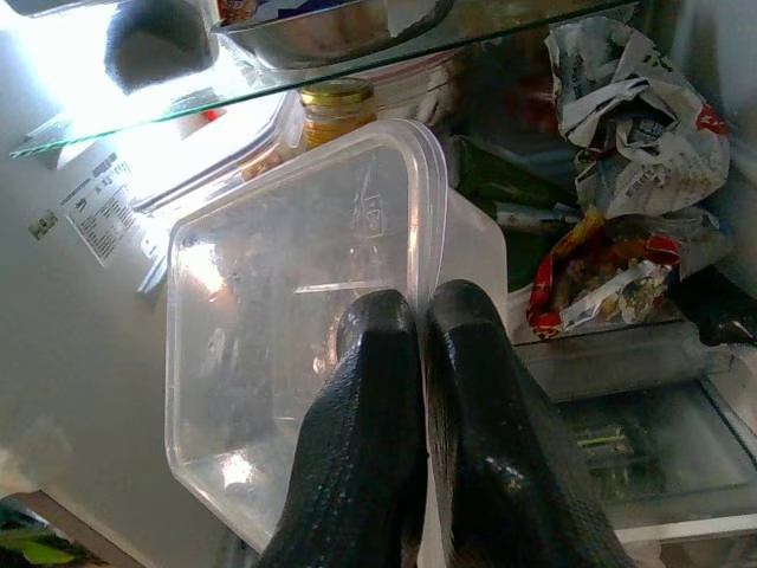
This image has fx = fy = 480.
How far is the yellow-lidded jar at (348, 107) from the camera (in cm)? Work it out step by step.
Physical size ≈ 5.9 cm
Endpoints: (305, 118), (373, 101)
Apparent size = sqrt((373 - 305)^2 + (118 - 101)^2) = 70 px
Depth = focal length * physical size / apparent size = 480 * 5.9 / 70 = 40.5 cm
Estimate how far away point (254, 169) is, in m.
0.36
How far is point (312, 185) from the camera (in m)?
0.14
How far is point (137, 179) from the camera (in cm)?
40.0
